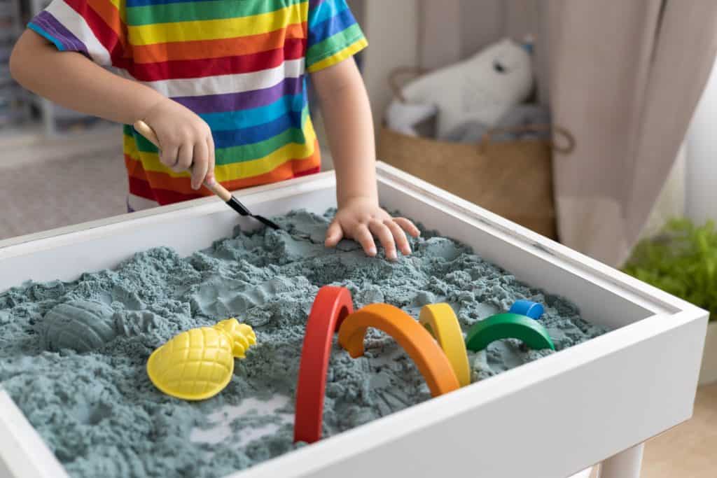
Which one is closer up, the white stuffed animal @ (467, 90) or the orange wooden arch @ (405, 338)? The orange wooden arch
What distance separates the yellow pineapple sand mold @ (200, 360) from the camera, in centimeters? ~110.4 centimeters
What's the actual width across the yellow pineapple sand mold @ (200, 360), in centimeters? ~6.1 centimeters
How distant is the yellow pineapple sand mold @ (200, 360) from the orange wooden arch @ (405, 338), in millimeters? ~180 millimeters
